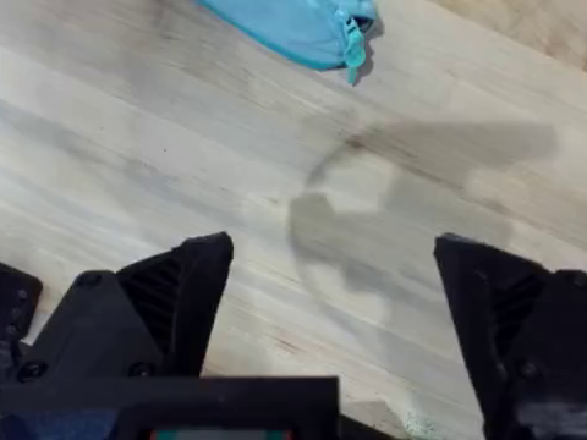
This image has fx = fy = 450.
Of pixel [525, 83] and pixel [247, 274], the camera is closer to pixel [525, 83].
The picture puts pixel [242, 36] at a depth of 39.5 centimetres.
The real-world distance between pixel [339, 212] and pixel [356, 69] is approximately 12.7 centimetres.
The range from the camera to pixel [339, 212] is 40.8 centimetres.
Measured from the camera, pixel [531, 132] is 37.0 centimetres away.
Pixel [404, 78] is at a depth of 37.9 centimetres.
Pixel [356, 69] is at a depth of 38.2 centimetres.
